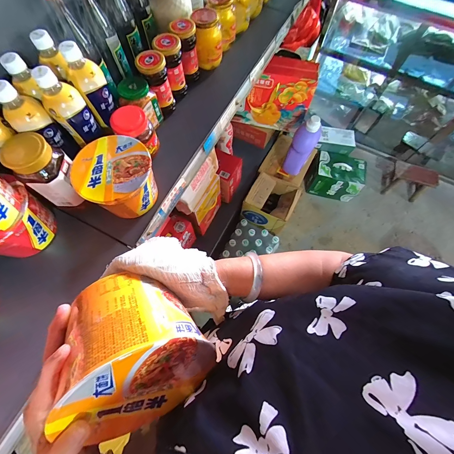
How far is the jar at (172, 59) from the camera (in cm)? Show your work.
Edge pixels: (159, 34), (185, 93)
Real size ≈ 15.5 cm
Size in pixels = √((185 − 159)² + (93 − 34)²) = 64 px
Focal length ≈ 240 px
Distance = focal length × real size / size in pixels = 240 × 15.5 / 64 = 58.1 cm
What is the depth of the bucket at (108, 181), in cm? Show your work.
Edge pixels: (69, 176), (154, 176)
Real size ≈ 16.8 cm
Size in pixels = 154 − 69 = 85 px
Distance = focal length × real size / size in pixels = 240 × 16.8 / 85 = 47.4 cm
